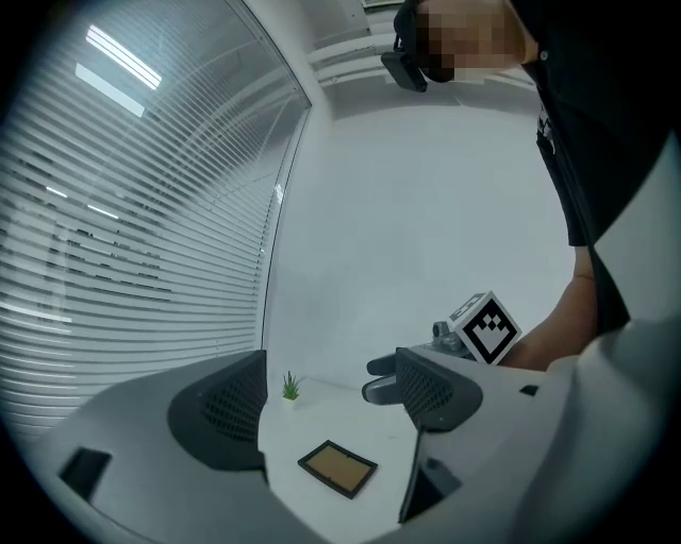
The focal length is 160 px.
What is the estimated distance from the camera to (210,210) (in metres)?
0.353

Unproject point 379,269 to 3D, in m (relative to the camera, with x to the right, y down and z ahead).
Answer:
(0.186, -0.013, 0.731)

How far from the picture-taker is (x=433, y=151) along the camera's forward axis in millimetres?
772

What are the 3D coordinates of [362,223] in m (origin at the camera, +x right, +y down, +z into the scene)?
(0.117, -0.247, 0.793)

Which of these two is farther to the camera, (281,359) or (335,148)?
(335,148)

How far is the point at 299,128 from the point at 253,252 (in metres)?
0.770

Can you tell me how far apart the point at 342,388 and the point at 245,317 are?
54.2 centimetres

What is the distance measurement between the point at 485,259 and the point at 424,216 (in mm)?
370

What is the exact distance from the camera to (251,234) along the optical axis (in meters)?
0.507

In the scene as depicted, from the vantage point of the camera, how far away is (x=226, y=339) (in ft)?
1.299

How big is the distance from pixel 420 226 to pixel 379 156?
1.753ft

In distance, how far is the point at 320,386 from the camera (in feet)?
2.144

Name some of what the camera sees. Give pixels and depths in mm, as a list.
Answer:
- tiny potted plant (292, 390): 501 mm

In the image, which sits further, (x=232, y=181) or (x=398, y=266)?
(x=398, y=266)

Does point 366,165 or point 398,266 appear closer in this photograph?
point 398,266

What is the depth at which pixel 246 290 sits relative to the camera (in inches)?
19.13

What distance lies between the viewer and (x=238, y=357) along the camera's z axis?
0.209ft

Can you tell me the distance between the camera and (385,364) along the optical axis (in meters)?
0.226
